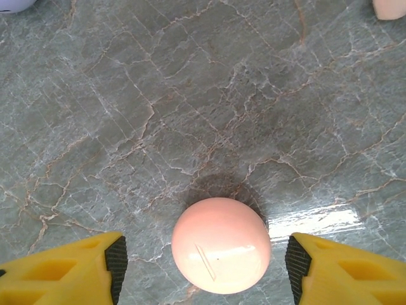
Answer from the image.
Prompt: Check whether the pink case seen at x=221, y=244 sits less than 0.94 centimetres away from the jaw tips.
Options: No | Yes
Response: No

